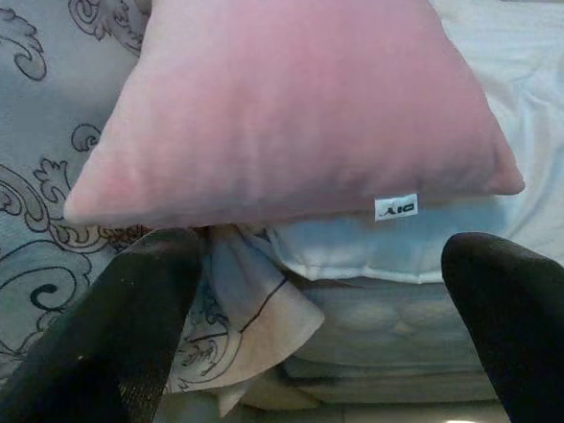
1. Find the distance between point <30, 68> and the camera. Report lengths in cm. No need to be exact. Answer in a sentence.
From where the picture was taken, point <30, 68> is about 25cm away.
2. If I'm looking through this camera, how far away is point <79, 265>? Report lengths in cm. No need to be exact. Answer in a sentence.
The depth of point <79, 265> is 25cm.
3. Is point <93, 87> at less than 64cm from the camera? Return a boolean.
true
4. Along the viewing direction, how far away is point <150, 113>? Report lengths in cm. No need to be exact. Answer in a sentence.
The camera sees point <150, 113> at a depth of 24cm.
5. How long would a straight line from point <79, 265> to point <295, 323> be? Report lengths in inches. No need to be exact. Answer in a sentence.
The Euclidean distance from point <79, 265> to point <295, 323> measures 7in.
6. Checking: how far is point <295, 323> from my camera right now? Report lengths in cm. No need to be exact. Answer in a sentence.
Point <295, 323> appears at a camera distance of 35cm.
